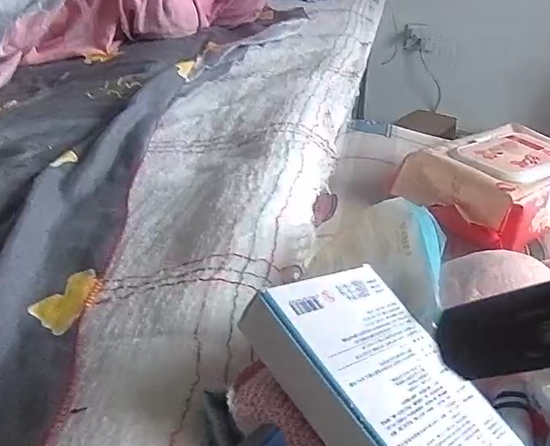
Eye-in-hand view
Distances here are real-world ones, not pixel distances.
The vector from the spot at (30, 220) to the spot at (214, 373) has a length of 8.3 in.
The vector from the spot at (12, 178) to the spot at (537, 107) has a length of 70.9 in.
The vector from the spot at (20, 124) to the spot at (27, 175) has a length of 5.3 in.
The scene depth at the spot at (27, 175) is 20.1 in.
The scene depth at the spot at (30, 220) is 15.9 in.
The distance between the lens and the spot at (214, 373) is 10.4 in.
